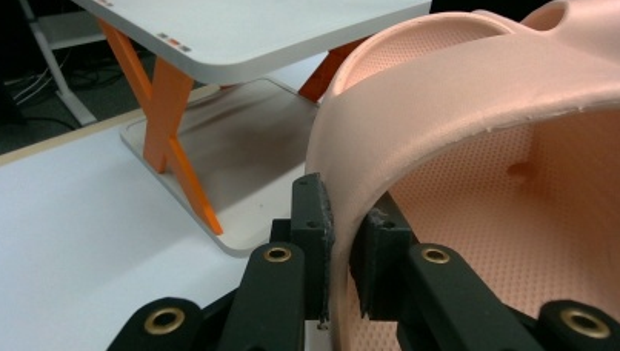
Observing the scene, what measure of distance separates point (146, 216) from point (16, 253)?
0.348 ft

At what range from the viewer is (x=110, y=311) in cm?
24.9

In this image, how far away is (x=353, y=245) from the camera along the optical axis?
8.7 centimetres

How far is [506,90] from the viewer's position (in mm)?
76

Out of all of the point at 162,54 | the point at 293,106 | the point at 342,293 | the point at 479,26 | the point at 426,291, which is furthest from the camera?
the point at 293,106

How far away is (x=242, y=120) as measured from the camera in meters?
0.438

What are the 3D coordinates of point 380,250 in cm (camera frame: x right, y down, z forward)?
(1.6, 1.7, 7.5)

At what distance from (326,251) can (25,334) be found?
274mm

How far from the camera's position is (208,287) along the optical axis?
26.9 centimetres

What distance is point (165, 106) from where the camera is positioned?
25.1 centimetres

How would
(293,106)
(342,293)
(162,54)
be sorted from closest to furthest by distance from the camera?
(342,293) → (162,54) → (293,106)

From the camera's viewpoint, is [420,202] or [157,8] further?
[157,8]

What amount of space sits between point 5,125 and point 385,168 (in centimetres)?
207.9

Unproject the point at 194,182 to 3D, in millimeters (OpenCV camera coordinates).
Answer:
(-98, 6, 283)

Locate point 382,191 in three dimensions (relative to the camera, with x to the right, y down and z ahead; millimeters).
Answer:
(17, 4, 80)

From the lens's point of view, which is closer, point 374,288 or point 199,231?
point 374,288

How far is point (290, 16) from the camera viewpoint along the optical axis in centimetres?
24.6

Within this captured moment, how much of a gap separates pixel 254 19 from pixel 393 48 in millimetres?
116

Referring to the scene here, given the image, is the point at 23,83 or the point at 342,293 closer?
the point at 342,293

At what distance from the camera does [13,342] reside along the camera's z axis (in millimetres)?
229

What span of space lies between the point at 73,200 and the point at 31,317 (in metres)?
0.123

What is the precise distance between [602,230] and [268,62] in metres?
0.188

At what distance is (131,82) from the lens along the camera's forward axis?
27.8 cm
